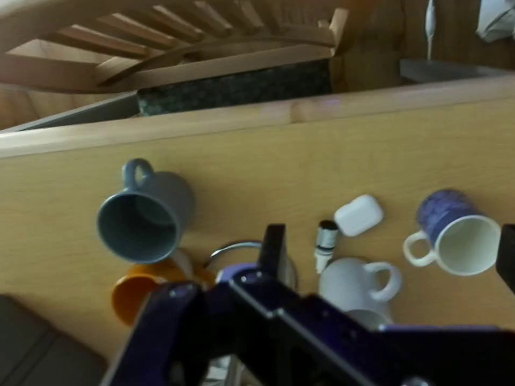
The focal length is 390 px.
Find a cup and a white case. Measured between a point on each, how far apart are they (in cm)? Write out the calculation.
Cup: pixel (131, 293), depth ≈ 50.3 cm
White case: pixel (359, 215), depth ≈ 51.7 cm
Offset across the image ≈ 30.9 cm
Depth offset = 51.7 - 50.3 = 1.4 cm
Distance = √(offset across the image² + depth offset²) = √(30.9² + 1.4²) = 30.9 cm
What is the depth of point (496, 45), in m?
1.256
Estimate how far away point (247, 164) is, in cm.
50.1
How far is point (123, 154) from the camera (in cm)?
48.7
